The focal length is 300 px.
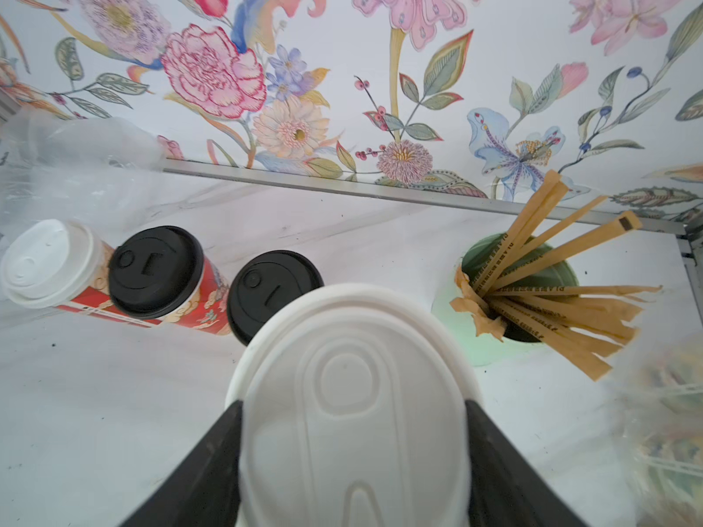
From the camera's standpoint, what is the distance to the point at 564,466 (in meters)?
0.347

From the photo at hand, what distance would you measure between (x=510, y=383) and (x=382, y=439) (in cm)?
36.9

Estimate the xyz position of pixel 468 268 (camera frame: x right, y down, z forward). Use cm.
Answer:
(12.4, 0.4, 31.2)

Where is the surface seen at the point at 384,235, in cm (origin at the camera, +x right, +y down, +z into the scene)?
(5.3, -4.3, 47.4)

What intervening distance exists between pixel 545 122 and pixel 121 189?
26.47 inches

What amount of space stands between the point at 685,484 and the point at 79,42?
0.872 meters

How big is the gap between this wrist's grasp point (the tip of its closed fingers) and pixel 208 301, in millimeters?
273

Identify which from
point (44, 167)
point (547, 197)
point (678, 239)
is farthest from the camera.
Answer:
point (44, 167)

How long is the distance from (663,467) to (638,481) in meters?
0.039

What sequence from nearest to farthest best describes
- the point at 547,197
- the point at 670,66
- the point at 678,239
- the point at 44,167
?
1. the point at 547,197
2. the point at 670,66
3. the point at 678,239
4. the point at 44,167

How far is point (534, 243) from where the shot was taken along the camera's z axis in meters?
0.279

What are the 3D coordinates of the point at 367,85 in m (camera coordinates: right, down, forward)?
(0.022, -0.223, 0.387)

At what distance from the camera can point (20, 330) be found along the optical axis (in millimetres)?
452

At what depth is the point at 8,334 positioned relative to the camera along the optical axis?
45.0 cm

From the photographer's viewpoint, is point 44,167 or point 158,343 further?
point 44,167

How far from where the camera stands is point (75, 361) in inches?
16.86

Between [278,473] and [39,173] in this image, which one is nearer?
[278,473]

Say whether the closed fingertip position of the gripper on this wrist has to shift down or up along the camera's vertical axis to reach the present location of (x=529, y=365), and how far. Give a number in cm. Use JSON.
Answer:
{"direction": "down", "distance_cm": 7.6}

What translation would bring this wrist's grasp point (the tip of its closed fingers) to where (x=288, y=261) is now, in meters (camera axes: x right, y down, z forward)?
(-0.057, -0.050, 0.169)

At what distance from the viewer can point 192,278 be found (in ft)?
0.922

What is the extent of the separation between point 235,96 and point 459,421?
0.497 metres

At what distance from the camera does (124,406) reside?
40.2cm

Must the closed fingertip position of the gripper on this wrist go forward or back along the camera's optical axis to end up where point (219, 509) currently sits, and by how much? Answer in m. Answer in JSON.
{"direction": "back", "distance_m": 0.037}

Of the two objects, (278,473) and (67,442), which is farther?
(67,442)

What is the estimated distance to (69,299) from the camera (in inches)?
11.62

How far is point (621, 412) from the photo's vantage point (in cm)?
36.3

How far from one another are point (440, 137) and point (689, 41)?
253 mm
